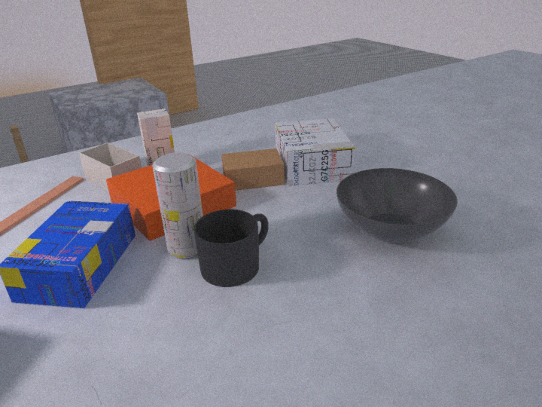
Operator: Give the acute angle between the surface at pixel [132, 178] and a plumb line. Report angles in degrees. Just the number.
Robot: 90
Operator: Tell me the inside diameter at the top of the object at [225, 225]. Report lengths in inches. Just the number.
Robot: 2.9
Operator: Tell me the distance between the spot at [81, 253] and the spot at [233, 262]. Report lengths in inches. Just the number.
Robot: 7.0
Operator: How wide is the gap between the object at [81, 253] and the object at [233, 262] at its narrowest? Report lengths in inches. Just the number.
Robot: 4.5
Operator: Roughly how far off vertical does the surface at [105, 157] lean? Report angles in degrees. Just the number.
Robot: 0
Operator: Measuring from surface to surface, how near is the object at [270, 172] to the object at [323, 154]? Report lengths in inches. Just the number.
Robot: 0.2
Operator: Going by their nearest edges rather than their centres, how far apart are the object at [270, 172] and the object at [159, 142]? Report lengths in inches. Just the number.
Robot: 3.3
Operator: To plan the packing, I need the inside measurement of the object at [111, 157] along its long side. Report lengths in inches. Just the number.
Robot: 3.8
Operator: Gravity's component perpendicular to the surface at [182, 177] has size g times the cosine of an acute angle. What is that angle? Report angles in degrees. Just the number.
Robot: 90
